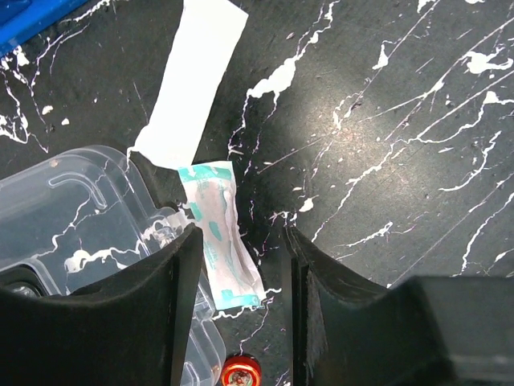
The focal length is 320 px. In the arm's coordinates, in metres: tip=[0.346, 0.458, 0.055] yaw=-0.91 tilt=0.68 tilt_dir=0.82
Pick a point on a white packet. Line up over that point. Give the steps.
White packet: pixel (210, 182)
Where the gripper would land: (249, 213)
Gap right in the picture ~ -0.022 m
Gap up in the picture ~ 0.017 m
Picture right, in the arm's axes = (cos(yaw), sin(yaw)) = (cos(-0.91), sin(-0.91)) = (0.614, -0.790)
Picture up, in the arm's axes = (-sin(yaw), cos(yaw)) = (0.790, 0.614)
Move = gap right * picture right + gap up * picture up = -0.022 * (0.614, -0.790) + 0.017 * (0.790, 0.614) = (0.000, 0.028) m
Target = tip + move = (0.346, 0.458) + (0.000, 0.028) = (0.346, 0.486) m
Length of the move = sqrt(0.000**2 + 0.028**2) = 0.028 m
Lined up to begin with (within 0.02 m)? 0.028 >= 0.02, so no
